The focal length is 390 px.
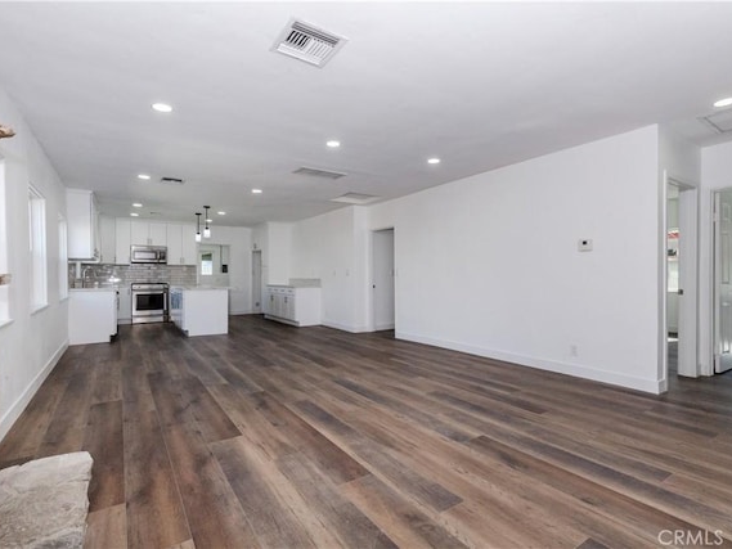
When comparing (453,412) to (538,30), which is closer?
(538,30)

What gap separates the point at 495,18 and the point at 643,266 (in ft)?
9.18

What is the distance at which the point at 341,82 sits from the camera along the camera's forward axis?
2.73 meters

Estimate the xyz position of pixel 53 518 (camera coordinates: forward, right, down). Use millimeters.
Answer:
(1501, -1197, 936)

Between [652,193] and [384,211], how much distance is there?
4.28m

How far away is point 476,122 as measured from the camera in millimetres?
3456

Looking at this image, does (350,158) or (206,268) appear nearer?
(350,158)

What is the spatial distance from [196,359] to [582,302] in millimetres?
4740

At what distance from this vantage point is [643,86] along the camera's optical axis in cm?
283

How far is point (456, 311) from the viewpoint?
5.62m

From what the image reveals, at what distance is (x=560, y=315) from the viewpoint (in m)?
4.32

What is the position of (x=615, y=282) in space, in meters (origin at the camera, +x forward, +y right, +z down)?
(3.87, 2.47, 0.08)

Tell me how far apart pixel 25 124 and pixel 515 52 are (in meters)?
3.97

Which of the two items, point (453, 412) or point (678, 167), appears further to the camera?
point (678, 167)

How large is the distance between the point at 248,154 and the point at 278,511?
11.8 feet

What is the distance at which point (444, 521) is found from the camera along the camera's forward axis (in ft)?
5.96

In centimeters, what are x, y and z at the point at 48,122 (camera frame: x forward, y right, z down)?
(343, -278, -133)

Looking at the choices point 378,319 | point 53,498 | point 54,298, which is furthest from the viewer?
point 378,319

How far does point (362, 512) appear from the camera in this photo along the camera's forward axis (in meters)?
1.89

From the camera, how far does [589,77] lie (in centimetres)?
269

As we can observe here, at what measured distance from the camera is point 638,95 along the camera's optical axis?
9.74 feet

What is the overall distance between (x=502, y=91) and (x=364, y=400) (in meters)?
2.76

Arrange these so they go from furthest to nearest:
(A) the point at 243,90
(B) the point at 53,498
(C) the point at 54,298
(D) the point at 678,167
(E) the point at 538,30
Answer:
(C) the point at 54,298 → (D) the point at 678,167 → (A) the point at 243,90 → (E) the point at 538,30 → (B) the point at 53,498
